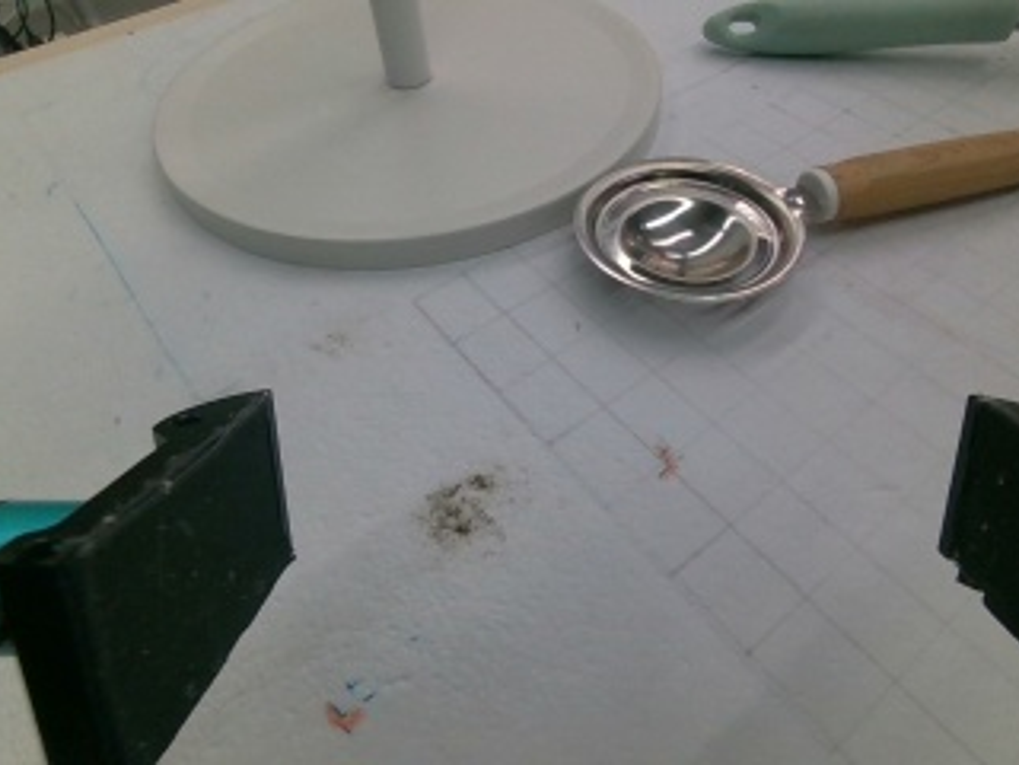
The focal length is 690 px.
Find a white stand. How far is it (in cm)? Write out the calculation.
Pixel: (345, 167)
Edges: (157, 133), (651, 133)
Apparent size = 651 − 157 = 494 px
Real size ≈ 19.6 cm
Depth = focal length × real size ÷ apparent size = 690 × 19.6 ÷ 494 = 27.4 cm
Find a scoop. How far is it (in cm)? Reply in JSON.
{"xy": [692, 231], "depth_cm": 22.3}
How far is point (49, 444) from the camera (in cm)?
19.5
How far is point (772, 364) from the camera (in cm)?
20.3
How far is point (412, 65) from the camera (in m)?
0.28
